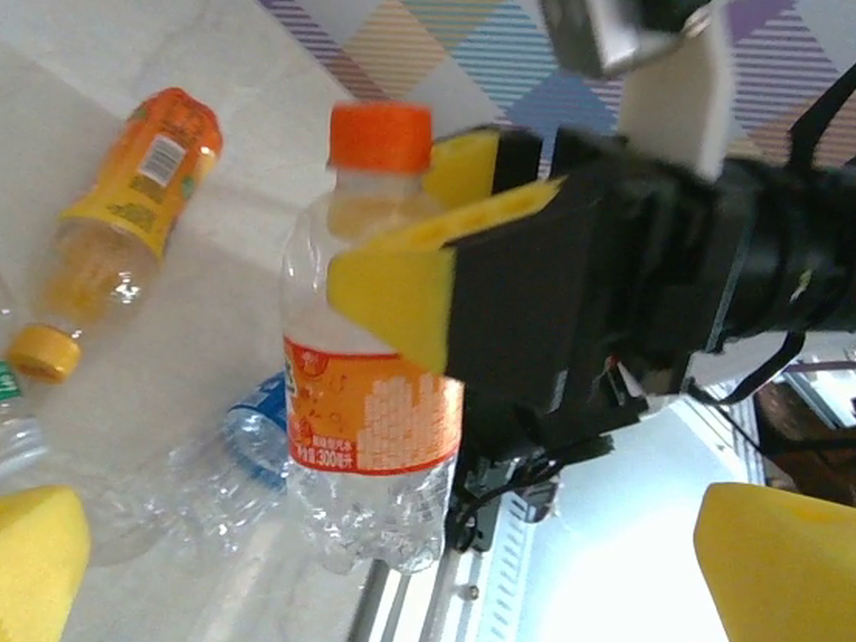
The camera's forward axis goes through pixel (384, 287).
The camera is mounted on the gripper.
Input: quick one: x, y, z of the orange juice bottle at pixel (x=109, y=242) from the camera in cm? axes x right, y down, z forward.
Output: (-15.2, -2.5, 33.5)
